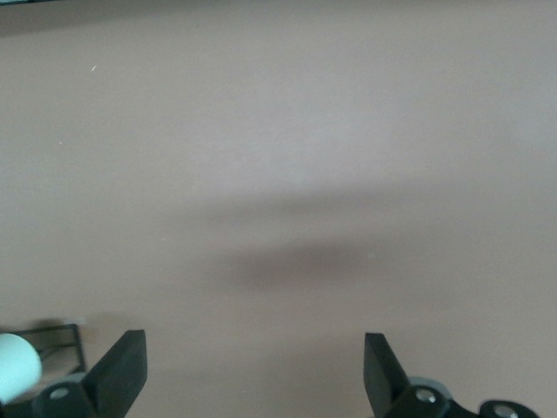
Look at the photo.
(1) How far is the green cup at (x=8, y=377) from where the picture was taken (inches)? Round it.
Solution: around 16 inches
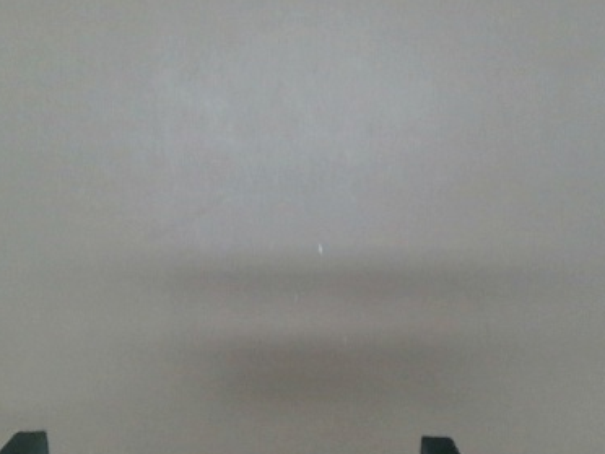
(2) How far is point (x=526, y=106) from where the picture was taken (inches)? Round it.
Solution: around 21 inches
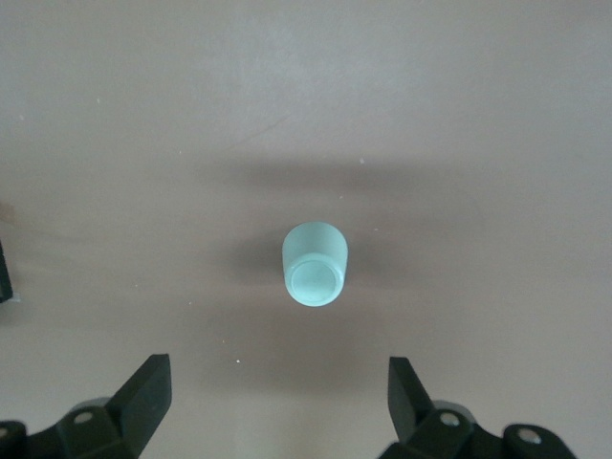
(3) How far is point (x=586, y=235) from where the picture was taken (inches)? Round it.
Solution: around 17 inches
